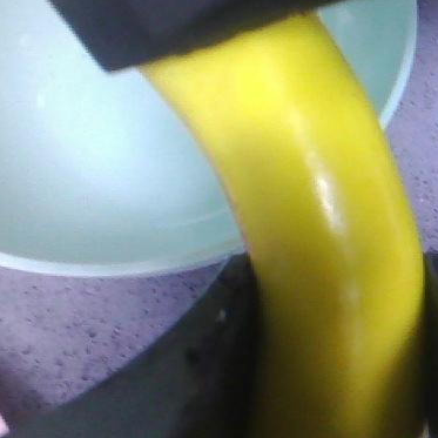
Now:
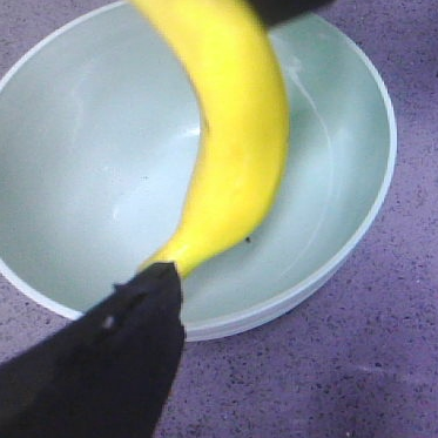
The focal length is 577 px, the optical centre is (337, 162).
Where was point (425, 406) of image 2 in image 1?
hidden
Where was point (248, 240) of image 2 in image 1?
hidden
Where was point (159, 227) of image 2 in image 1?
[101, 122]
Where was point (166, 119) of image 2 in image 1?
out of view
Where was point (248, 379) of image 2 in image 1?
hidden
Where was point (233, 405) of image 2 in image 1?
hidden
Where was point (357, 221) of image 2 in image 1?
hidden
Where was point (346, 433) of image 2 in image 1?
hidden
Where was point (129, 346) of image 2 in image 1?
on the gripper
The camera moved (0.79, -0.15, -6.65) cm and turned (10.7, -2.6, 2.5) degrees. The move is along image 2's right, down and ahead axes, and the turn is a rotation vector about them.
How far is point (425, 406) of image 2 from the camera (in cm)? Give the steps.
In image 1: hidden, so can't triangulate
Depth ≈ 30.0 cm
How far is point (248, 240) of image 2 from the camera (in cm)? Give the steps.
In image 1: hidden, so can't triangulate
Depth ≈ 32.5 cm
